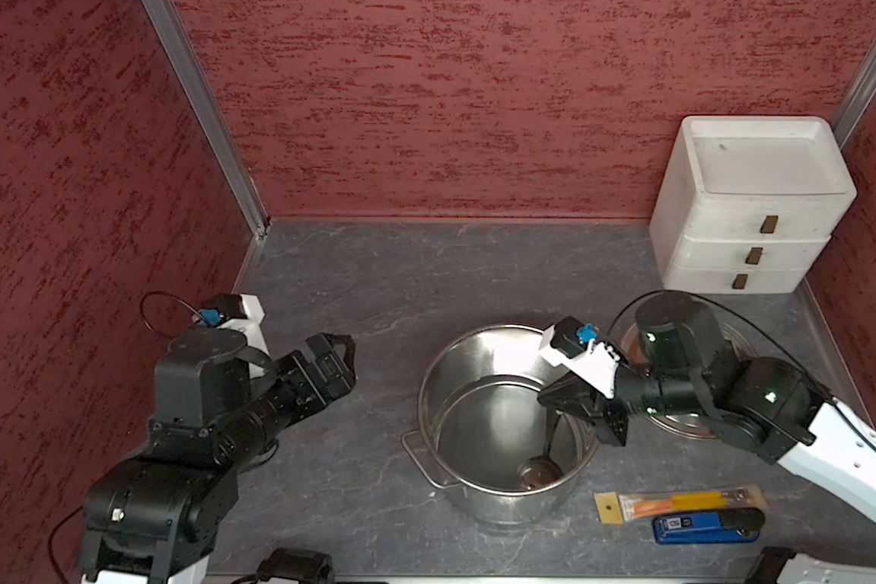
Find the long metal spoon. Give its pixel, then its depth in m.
(376, 450), 0.905 m
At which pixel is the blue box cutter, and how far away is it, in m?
(721, 524), 0.789 m
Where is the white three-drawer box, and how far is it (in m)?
(731, 228), 0.989 m
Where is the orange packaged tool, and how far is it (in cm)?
(613, 509), 83.5 cm
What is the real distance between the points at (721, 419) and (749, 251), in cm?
61.0
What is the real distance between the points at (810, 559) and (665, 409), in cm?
28.7
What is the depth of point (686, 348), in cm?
50.5
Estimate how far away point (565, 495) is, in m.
0.849
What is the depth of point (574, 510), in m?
0.841
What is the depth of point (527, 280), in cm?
112.6
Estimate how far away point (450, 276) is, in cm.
114.1
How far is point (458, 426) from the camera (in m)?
0.910
